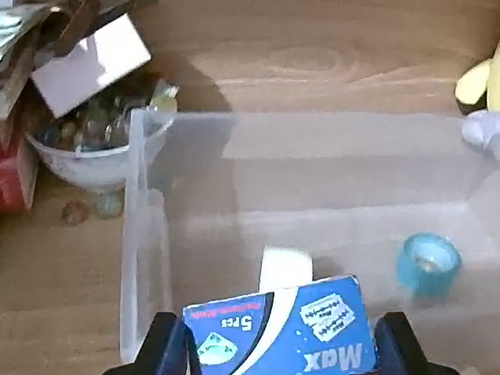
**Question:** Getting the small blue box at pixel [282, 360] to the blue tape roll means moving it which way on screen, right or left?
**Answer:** right

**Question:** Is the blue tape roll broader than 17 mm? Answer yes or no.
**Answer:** yes

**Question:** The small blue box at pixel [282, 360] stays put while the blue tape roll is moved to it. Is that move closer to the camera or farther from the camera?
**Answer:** closer

